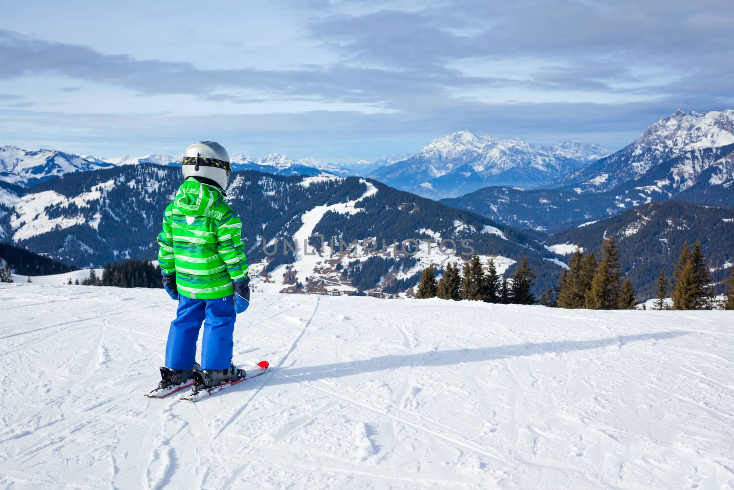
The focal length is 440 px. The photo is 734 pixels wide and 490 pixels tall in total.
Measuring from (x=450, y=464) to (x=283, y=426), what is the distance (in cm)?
162

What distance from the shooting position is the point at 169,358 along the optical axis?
515cm

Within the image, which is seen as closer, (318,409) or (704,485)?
(704,485)

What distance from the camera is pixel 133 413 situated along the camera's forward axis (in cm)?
441

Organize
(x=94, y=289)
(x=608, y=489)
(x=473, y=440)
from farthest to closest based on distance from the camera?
(x=94, y=289) > (x=473, y=440) > (x=608, y=489)

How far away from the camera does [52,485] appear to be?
3.15m

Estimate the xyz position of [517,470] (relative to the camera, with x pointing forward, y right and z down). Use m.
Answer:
(3.47, 1.20, 1.80)

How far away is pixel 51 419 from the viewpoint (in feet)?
13.8

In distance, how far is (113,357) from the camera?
6.21 m

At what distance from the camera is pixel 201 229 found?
4.89 meters

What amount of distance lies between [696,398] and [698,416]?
571 mm

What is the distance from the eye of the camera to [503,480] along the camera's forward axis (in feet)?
10.9

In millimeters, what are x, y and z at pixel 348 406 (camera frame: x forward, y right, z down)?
(4703, -196, 1741)

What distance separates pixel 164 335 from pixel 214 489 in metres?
5.10

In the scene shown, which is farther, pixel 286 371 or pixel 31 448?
pixel 286 371

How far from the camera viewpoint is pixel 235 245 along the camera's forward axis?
4.86 m

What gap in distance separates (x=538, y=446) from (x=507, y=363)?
8.16 ft

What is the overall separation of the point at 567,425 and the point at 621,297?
42.3 m

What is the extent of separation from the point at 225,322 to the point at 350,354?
220cm

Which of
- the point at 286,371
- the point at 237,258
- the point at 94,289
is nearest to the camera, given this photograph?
the point at 237,258

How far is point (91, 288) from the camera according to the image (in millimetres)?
13344

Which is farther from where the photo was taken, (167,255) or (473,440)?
(167,255)

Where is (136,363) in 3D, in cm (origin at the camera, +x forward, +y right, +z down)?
(598, -317, 163)
